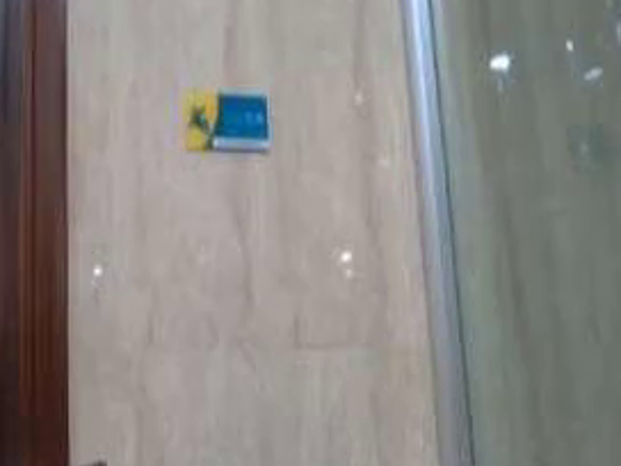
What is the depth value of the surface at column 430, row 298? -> About 1.066 m.
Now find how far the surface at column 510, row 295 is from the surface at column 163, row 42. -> Close to 0.537 m.
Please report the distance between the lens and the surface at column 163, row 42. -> About 1.010 m from the camera.
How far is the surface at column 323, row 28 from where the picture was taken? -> Roughly 1.101 m from the viewpoint.
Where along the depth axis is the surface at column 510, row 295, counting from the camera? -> Around 1.011 m.
